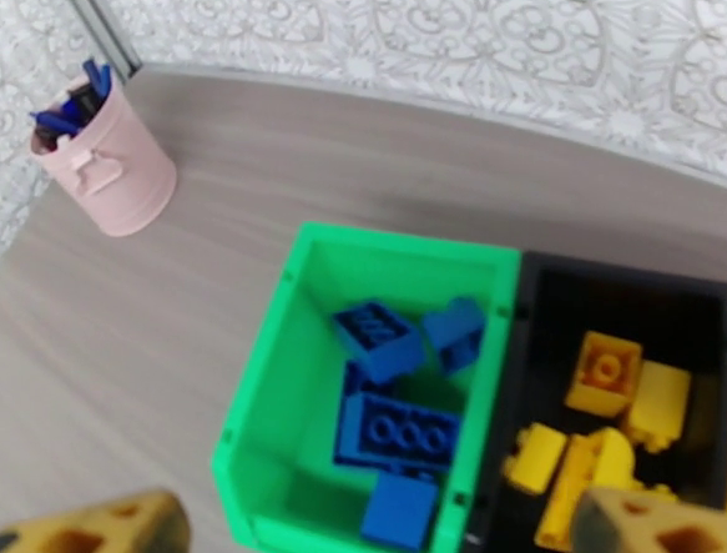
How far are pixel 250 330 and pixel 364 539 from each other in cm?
16.8

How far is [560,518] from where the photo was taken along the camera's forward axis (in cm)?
23.9

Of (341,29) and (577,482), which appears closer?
(577,482)

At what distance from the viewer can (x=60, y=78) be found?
53.1 centimetres

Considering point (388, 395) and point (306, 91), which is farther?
point (306, 91)

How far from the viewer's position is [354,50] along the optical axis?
1.446ft

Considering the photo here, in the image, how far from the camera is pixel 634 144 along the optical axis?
0.378 metres

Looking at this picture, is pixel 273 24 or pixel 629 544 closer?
pixel 629 544

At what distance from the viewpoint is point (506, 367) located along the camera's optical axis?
0.748 ft

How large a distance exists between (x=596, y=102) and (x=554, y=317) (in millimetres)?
204

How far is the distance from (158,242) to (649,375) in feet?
1.238

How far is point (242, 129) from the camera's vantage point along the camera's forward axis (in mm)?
459

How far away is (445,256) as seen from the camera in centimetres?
26.2

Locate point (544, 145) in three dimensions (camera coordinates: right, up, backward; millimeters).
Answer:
(139, 101, -379)

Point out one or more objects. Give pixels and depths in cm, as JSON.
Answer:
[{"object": "black bin", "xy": [626, 287], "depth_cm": 23.4}, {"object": "green bin", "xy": [264, 381], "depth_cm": 26.0}]

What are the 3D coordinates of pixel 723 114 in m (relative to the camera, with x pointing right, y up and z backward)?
(0.268, 0.120, -0.302)

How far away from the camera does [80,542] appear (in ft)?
0.235

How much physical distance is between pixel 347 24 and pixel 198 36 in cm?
20.3
